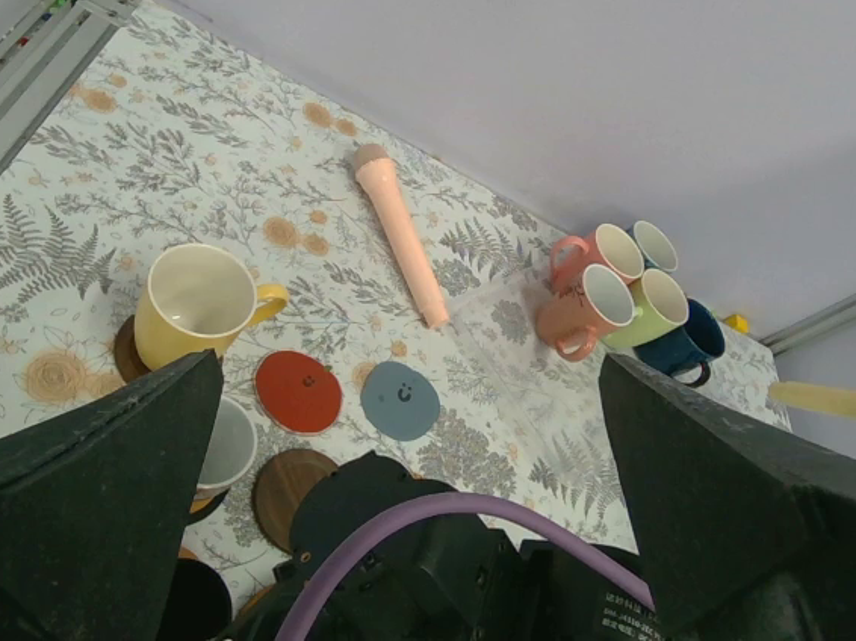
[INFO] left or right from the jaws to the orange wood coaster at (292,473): left
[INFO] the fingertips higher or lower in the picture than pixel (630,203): lower
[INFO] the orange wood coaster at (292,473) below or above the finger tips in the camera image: below
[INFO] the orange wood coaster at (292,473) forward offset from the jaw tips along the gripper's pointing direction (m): 0.151
